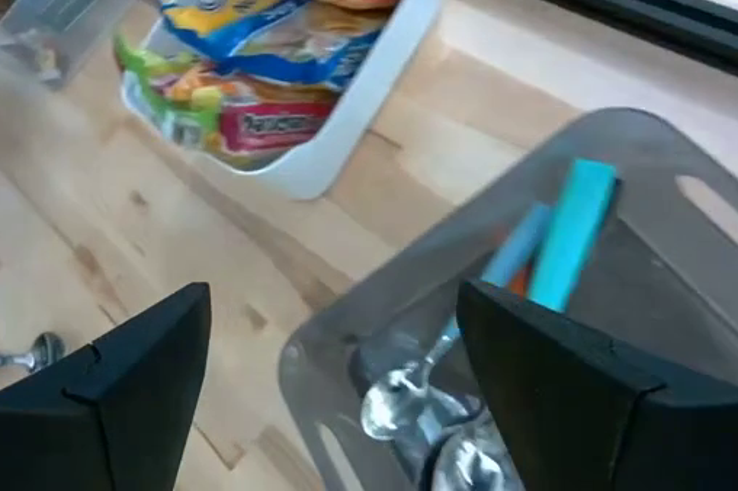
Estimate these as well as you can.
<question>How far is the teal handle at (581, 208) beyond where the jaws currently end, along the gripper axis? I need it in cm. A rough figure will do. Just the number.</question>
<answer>11</answer>
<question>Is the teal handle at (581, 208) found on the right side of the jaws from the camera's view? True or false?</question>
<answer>true</answer>
